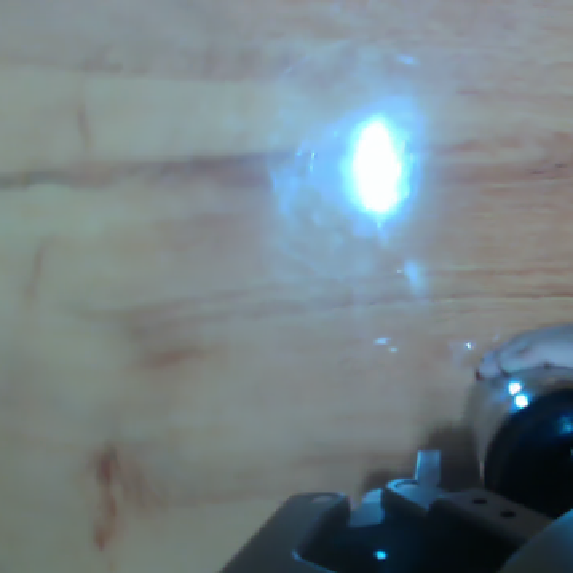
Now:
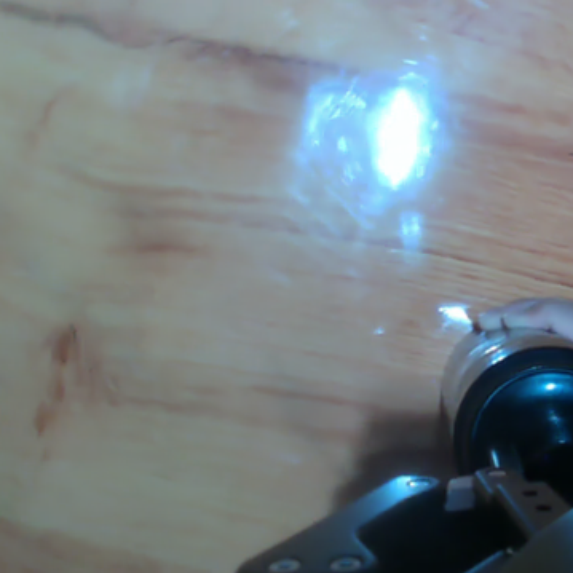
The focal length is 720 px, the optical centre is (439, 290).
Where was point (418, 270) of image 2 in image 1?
[420, 317]
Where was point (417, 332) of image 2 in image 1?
[433, 375]
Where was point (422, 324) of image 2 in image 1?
[436, 367]
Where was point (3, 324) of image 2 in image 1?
[47, 468]
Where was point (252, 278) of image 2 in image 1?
[265, 365]
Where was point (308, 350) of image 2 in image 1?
[333, 419]
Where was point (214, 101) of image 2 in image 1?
[188, 211]
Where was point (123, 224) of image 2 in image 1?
[133, 346]
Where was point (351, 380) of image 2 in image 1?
[381, 437]
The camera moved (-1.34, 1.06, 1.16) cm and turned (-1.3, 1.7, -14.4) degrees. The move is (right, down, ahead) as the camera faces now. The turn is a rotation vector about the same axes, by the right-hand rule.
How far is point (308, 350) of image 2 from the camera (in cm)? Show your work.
Same point in image 1: (333, 419)
Lens distortion: small
With the camera's turn undone = (333, 419) rotated by (1.3, -1.7, 14.4) degrees = (285, 370)
Shift in x = 285 - 308 = -23 px
Pixels from centre = 285 - 439 = -154 px
Depth = (focal length * move right - pixels from centre * move ahead) / shift = (720 * (-1.34) - (-154) * 1.16) / (-23) = (-964.8 - (-178.64)) / (-23) = -786.16 / (-23) = 34.2 cm
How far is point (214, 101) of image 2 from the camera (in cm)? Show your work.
Same point in image 1: (188, 211)
Lens distortion: small
With the camera's turn undone = (188, 211) rotated by (1.3, -1.7, 14.4) degrees = (193, 130)
Shift in y = 130 - 101 = 29 px
Pixels from centre = 130 - 290 = -160 px
Depth = (focal length * move down - pixels from centre * move ahead) / shift = (720 * 1.06 - (-160) * 1.16) / 29 = (763.2 - (-185.6)) / 29 = 948.8 / 29 = 32.7 cm
